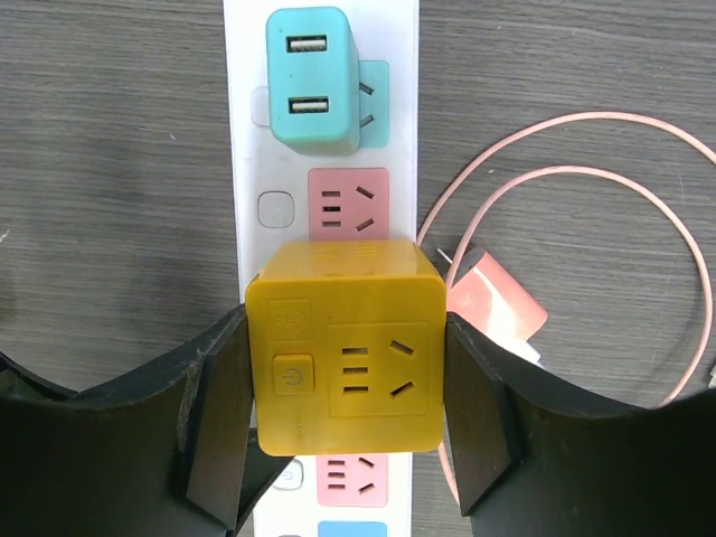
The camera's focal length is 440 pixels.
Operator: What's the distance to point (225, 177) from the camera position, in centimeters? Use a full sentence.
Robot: In camera coordinates, point (225, 177) has a depth of 21.3cm.
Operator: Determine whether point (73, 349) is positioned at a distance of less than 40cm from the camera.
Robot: Yes.
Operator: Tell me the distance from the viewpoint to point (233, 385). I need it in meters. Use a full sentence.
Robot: The estimated depth of point (233, 385) from the camera is 0.111m.
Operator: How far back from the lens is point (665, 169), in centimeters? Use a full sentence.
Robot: The range from the camera to point (665, 169) is 20.7cm.
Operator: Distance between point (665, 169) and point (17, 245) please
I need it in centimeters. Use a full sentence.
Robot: The direct distance between point (665, 169) and point (17, 245) works out to 32.4cm.
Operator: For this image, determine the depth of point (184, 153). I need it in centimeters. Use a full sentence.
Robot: Along the camera's viewing axis, point (184, 153) is 21.2cm out.
